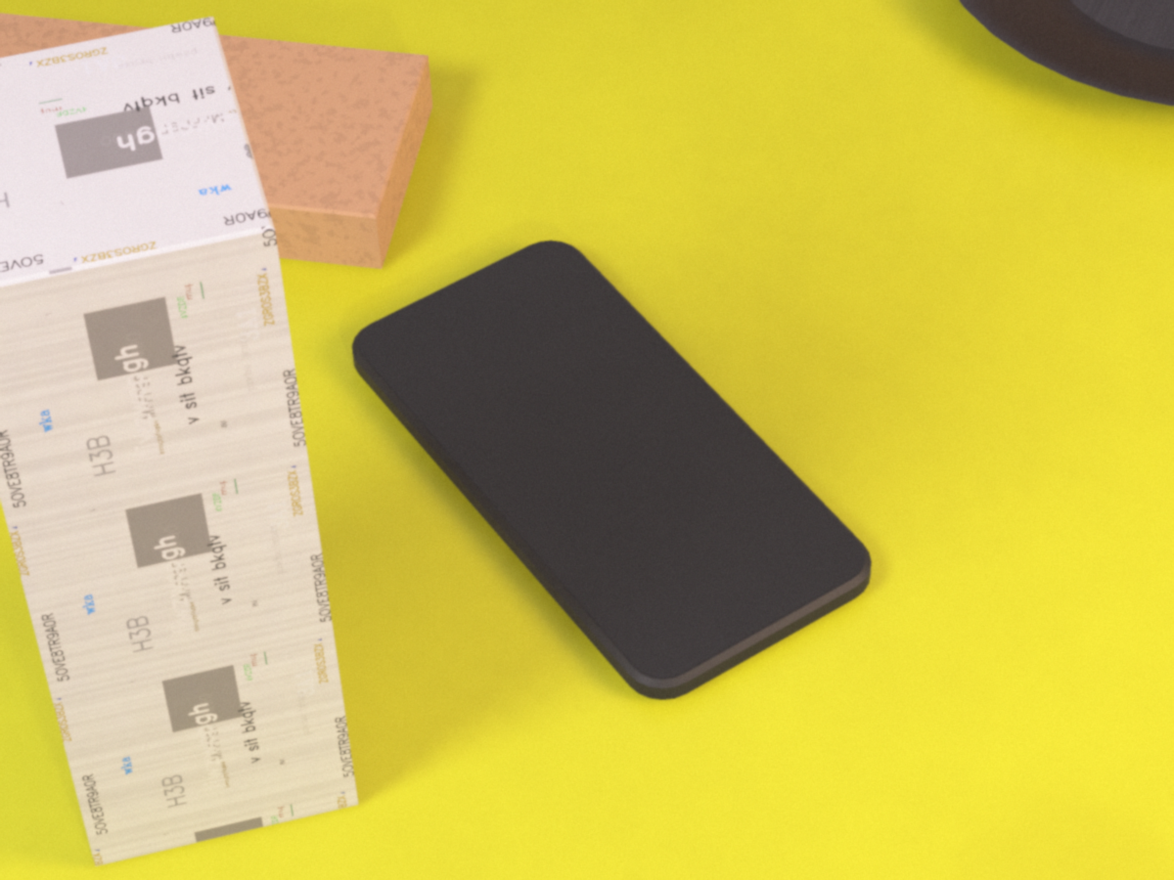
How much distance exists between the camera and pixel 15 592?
2.757ft

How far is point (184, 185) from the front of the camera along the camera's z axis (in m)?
0.65

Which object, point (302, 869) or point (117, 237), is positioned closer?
point (117, 237)

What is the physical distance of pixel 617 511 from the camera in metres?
0.84

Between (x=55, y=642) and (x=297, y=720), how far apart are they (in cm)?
7.0

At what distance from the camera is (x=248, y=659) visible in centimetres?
73.8

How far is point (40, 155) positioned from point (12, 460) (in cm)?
6.5

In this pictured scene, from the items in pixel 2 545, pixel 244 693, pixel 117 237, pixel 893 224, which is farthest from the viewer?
pixel 893 224

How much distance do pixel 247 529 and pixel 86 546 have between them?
1.40 inches

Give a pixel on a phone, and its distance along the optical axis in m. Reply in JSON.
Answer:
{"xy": [611, 468], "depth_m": 0.852}

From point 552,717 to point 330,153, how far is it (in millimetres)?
198

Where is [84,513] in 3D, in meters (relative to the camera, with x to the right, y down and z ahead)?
(-0.108, 0.016, 0.688)

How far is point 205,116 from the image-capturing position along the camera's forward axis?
0.66 meters

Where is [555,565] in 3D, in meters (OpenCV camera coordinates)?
(-0.008, 0.033, 0.830)

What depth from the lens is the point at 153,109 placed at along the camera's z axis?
2.183 feet

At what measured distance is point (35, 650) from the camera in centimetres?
82.7

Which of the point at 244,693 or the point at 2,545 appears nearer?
the point at 244,693

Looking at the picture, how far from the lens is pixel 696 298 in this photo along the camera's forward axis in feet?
2.97
